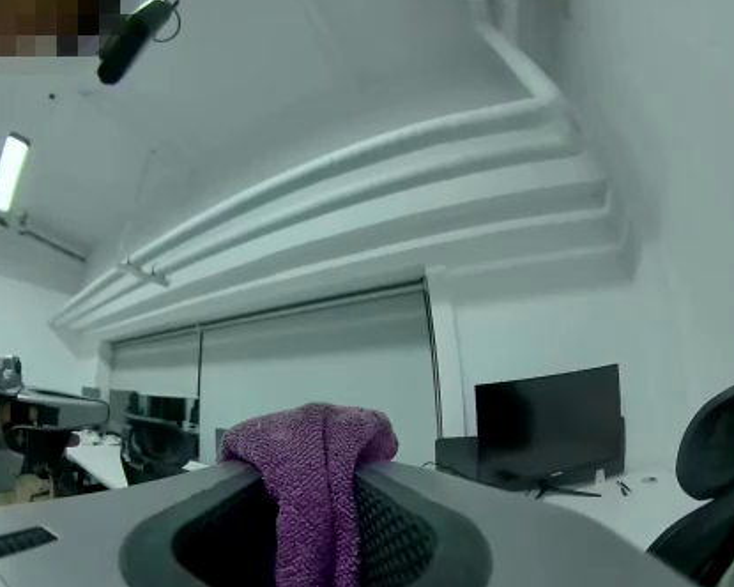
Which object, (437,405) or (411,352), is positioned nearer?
(437,405)

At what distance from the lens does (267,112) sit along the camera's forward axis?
1.850 meters

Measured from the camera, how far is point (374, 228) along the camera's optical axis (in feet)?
4.515

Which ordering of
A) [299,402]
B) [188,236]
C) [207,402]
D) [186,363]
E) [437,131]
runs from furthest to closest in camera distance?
[186,363]
[207,402]
[299,402]
[188,236]
[437,131]

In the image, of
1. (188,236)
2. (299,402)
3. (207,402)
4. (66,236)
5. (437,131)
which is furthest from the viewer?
(66,236)

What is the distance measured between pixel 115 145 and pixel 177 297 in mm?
1639

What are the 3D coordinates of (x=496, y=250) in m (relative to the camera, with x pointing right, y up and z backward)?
(0.620, 0.211, -1.266)

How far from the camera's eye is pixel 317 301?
5.348ft

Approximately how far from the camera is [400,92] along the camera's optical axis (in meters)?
1.703

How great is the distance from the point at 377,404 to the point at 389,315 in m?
0.491

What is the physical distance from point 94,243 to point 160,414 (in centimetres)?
280.3

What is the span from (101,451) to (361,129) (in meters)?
2.864

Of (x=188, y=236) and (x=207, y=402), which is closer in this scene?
(x=188, y=236)

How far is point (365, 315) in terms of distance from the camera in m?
1.551

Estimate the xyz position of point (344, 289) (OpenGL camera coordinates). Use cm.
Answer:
(-12.9, 2.6, -151.7)

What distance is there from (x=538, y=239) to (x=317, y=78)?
1.816m

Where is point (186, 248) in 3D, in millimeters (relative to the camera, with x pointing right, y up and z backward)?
(-1365, 379, -1747)

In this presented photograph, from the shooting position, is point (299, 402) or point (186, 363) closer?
point (299, 402)

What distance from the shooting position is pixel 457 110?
153.4cm

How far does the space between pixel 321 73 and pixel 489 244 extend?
5.518ft

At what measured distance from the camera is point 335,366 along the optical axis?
1.498m

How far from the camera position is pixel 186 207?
200.2 cm

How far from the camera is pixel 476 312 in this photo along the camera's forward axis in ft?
3.954
